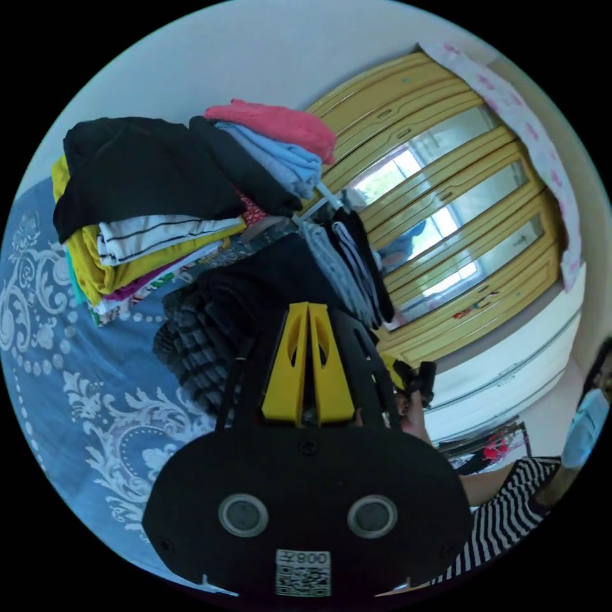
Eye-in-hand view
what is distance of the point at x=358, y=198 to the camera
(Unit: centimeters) 102.3 centimeters
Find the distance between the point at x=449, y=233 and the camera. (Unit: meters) 1.007 meters
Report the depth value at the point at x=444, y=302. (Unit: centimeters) 134.3 centimeters
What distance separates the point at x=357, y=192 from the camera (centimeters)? 100.2 centimeters
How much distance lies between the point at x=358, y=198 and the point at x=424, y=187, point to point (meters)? 0.453 meters
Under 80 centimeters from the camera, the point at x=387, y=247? no
